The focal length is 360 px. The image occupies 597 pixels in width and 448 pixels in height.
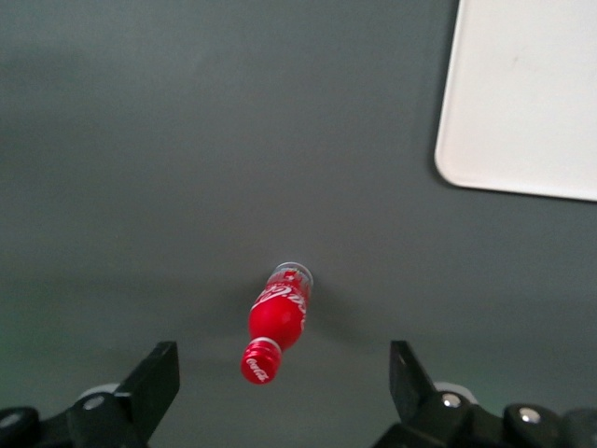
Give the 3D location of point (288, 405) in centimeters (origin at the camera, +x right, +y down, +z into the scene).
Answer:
(-1.9, 24.0, 47.4)

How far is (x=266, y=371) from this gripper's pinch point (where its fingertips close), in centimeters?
13.0

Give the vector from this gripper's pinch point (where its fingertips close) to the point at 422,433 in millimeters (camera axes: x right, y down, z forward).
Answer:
(36, -7, -76)

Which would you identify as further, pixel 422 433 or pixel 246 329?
pixel 246 329

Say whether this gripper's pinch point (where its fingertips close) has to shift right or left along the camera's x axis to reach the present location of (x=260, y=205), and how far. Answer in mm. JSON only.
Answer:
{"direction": "left", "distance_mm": 39}

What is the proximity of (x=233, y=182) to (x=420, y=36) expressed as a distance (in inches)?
10.06

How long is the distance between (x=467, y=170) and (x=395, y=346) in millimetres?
315

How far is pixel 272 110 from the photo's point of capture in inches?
15.71

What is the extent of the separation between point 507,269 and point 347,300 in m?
0.191

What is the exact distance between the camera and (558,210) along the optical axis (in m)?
0.401

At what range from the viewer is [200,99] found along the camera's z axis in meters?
0.401

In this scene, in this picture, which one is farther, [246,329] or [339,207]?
[246,329]

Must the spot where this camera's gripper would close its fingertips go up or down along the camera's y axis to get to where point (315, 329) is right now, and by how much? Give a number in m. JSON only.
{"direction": "down", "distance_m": 0.078}

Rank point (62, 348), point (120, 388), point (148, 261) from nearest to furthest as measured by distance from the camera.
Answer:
point (120, 388) < point (148, 261) < point (62, 348)

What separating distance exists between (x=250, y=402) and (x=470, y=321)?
0.302 meters

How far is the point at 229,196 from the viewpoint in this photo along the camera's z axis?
42.2 cm

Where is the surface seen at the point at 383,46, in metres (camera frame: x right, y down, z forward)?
(0.086, -0.189, 0.378)

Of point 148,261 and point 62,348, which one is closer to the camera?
point 148,261

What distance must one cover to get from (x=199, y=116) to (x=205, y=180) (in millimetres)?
73

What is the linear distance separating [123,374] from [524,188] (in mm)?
551

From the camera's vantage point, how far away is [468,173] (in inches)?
15.65

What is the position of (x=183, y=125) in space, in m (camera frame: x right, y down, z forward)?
(-0.136, -0.113, 0.408)

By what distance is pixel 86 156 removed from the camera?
423 millimetres

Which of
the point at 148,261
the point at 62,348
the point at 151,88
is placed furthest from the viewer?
the point at 62,348

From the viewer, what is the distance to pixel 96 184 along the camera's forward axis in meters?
0.429

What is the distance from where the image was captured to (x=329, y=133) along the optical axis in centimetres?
40.0

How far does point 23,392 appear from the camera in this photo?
0.494 m
